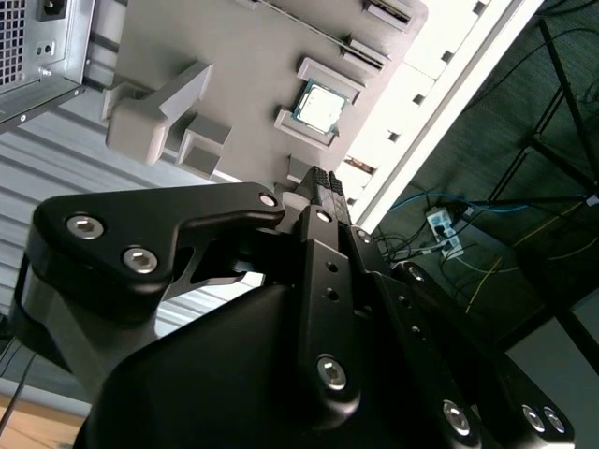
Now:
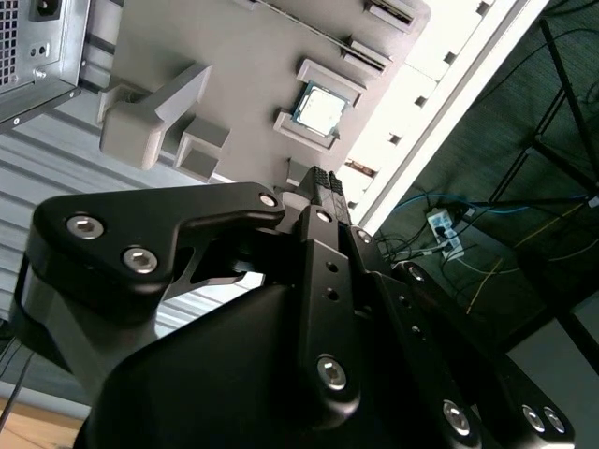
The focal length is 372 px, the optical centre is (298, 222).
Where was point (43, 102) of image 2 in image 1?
[48, 100]
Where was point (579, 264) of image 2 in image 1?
[578, 263]
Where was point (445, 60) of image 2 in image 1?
[443, 58]
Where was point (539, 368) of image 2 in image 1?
[538, 366]
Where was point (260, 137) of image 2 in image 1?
[261, 135]
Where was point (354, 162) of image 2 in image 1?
[353, 159]
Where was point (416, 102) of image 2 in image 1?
[414, 100]
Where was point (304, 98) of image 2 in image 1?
[304, 96]
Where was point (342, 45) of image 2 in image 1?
[341, 44]
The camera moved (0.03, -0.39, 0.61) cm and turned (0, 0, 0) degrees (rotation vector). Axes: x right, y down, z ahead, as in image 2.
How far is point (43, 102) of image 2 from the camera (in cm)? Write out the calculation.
In image 1: (48, 100)
Lens distortion: small
Without the rotation = (48, 100) rotated by (0, 0, 0) degrees = (48, 100)
Disparity in x = 48 - 43 = 5 px, too small to triangulate
Depth by eye ~ 27.7 cm
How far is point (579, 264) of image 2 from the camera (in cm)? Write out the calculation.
In image 1: (578, 263)
Lens distortion: small
Without the rotation = (578, 263) rotated by (0, 0, 0) degrees = (578, 263)
Disparity in x = 578 - 579 = -1 px, too small to triangulate
Depth by eye ~ 143.2 cm
